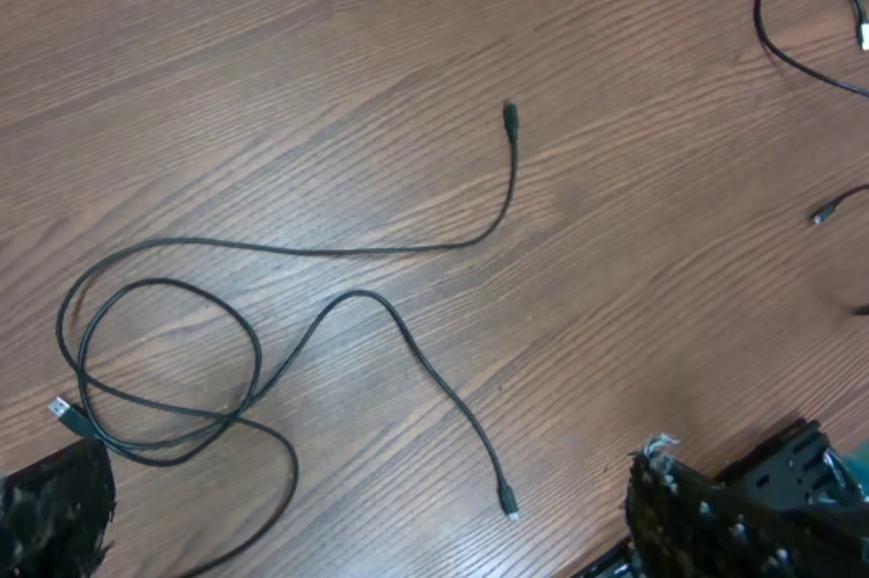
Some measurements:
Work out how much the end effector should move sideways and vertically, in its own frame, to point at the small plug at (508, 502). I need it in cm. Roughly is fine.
Right by 12 centimeters and down by 32 centimeters
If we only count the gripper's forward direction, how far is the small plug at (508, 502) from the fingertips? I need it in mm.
About 274 millimeters
